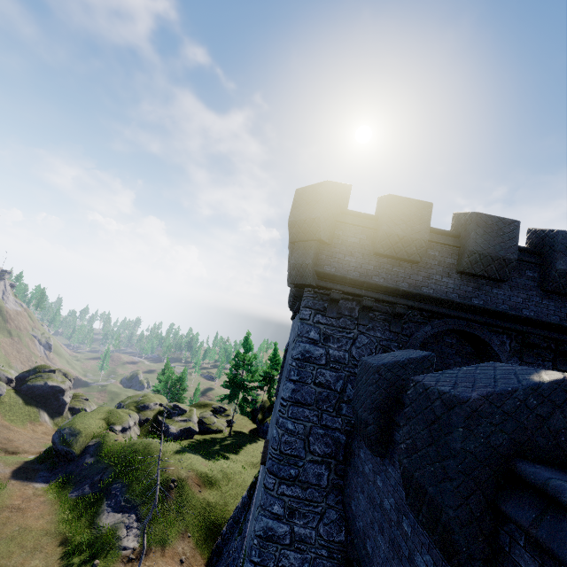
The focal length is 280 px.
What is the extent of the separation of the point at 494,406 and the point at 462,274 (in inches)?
255

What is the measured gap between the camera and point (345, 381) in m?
8.54

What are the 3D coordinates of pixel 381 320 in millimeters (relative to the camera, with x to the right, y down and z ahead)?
(3048, 1145, 8828)

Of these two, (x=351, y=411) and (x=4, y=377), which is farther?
(x=4, y=377)

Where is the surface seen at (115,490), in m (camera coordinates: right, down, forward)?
(-10.95, 13.49, 18.48)

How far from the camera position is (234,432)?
1422 inches

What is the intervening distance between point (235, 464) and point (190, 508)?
24.5 feet

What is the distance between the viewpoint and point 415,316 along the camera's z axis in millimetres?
8836

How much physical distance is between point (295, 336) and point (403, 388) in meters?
3.83

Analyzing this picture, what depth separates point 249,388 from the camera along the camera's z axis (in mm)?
34031

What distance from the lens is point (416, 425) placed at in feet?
12.7

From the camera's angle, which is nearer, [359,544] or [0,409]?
[359,544]

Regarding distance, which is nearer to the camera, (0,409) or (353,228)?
(353,228)

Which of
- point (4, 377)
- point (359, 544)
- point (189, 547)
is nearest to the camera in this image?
point (359, 544)

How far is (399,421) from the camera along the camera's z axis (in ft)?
17.6

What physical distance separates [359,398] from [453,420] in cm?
368

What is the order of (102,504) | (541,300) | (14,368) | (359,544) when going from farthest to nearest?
(14,368) > (102,504) > (541,300) > (359,544)

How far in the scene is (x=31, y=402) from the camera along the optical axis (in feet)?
112

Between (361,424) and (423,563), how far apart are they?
259cm

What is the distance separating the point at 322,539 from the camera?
25.8ft

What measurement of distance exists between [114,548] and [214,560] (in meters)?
5.44

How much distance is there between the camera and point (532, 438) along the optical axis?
119 inches

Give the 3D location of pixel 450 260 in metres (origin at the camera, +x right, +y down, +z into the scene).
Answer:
(5.09, -0.71, 8.63)
